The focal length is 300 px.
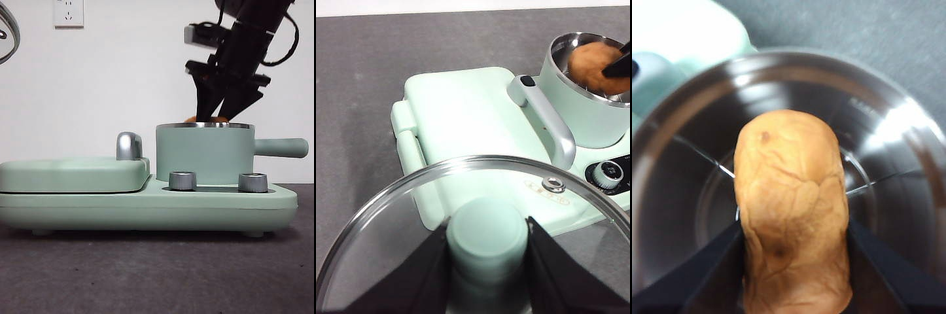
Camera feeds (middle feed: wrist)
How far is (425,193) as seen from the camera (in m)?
0.19

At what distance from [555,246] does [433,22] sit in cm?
66.8

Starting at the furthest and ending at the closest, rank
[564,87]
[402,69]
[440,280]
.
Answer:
[402,69] > [564,87] > [440,280]

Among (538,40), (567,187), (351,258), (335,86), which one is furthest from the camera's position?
(538,40)

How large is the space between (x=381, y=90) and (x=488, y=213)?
0.45m

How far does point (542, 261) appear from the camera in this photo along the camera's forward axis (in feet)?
0.28

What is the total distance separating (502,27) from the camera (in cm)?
69.0

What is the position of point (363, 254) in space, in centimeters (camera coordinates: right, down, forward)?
(-5.7, 5.1, 15.9)

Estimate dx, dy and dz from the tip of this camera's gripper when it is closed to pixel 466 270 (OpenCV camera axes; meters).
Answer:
(-0.009, 0.011, -0.032)

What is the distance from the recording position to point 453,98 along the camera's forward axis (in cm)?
39.6

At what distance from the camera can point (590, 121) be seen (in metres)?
0.38

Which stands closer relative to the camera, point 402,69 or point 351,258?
point 351,258

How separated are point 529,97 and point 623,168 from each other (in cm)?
16.6

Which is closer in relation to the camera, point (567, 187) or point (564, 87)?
point (567, 187)

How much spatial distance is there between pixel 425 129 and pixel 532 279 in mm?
285

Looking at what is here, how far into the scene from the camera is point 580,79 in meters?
0.40

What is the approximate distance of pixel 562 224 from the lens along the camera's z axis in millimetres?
183

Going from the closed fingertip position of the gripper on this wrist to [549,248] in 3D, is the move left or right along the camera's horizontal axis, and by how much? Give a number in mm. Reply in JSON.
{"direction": "right", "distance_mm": 17}

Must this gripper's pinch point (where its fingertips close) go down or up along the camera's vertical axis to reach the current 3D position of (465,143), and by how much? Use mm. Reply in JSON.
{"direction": "up", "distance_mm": 43}

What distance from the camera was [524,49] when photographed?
0.65 meters

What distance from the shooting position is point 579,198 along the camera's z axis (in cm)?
17.8

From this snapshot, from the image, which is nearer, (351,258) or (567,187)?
(351,258)

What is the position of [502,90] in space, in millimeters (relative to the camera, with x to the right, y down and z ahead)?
(42, -94, 421)

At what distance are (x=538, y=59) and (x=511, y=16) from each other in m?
0.17

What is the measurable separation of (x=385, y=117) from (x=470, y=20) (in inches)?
14.13

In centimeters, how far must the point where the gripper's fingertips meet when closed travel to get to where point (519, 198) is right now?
6.1

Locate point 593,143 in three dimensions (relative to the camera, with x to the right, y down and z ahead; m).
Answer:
(0.167, -0.020, 0.408)
